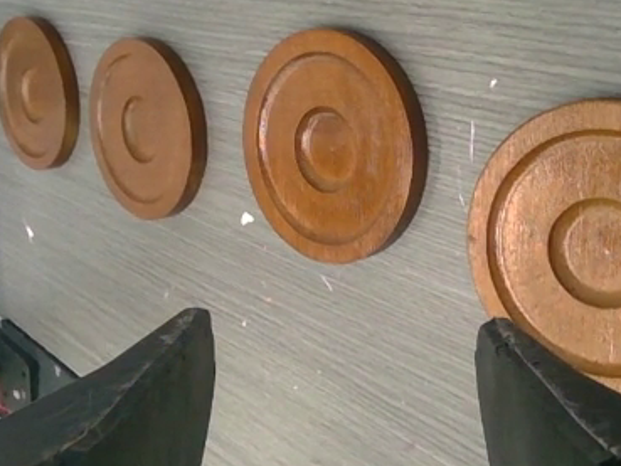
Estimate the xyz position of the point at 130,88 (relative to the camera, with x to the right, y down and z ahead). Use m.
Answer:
(-0.108, -0.087, 0.449)

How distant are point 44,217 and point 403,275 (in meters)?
0.356

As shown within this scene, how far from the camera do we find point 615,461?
0.232 feet

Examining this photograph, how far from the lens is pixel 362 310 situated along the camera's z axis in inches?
14.08

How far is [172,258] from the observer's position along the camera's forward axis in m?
0.469

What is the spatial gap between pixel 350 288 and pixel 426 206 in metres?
0.066

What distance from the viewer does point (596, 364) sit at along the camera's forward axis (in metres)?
0.263

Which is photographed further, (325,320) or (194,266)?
(194,266)

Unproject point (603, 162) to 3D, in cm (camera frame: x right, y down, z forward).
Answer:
(10.3, -2.5, 24.8)

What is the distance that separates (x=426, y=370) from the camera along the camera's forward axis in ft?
1.099

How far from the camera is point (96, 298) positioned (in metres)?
0.551

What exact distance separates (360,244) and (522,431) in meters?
0.234

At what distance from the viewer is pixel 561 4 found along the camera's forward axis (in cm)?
25.7

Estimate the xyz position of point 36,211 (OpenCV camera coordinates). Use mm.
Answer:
(-218, -17, 597)

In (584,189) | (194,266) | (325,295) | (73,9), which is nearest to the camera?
(584,189)

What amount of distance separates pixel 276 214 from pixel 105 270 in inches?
8.28

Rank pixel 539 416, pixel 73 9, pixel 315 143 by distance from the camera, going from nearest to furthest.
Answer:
1. pixel 539 416
2. pixel 315 143
3. pixel 73 9

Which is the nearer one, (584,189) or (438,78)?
(584,189)

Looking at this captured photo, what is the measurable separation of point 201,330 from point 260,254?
0.879 ft

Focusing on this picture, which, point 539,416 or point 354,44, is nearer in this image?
point 539,416

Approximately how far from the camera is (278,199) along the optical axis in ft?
1.216

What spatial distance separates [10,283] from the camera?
26.09 inches
